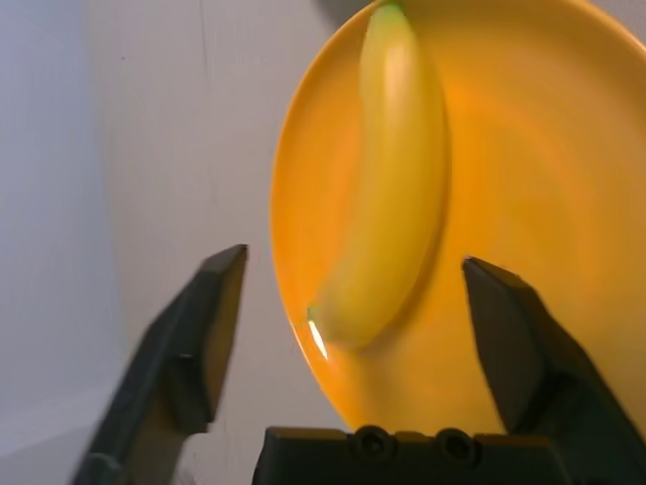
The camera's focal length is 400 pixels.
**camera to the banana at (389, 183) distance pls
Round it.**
15 centimetres.

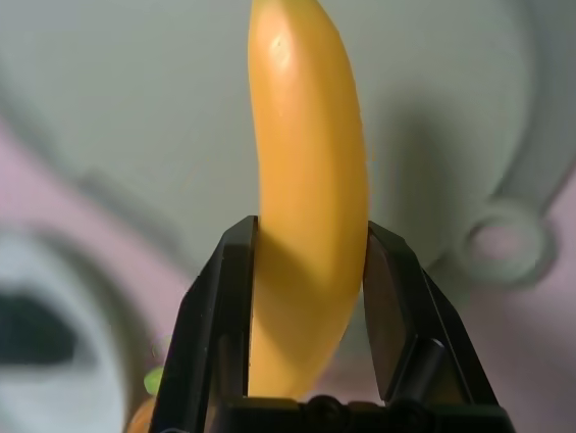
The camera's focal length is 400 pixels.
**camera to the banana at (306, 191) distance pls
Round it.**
10 centimetres.

